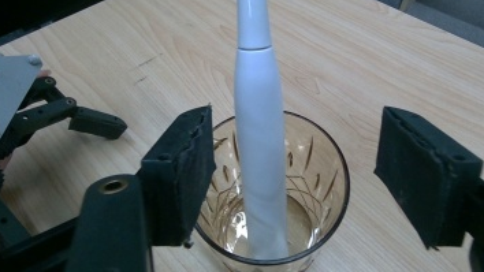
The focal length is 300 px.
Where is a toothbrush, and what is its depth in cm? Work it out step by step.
Position in the image: (256, 77)
Edges: (235, 103), (282, 100)
Span in pixels = sqrt((282 - 235)^2 + (103 - 100)^2) = 47 px
Physical span: about 2.2 cm
Distance from the camera = focal length * physical span / span in pixels = 300 * 2.2 / 47 = 14.0 cm
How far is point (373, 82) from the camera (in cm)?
31.0
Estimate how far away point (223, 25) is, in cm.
36.7
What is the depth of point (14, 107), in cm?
15.4
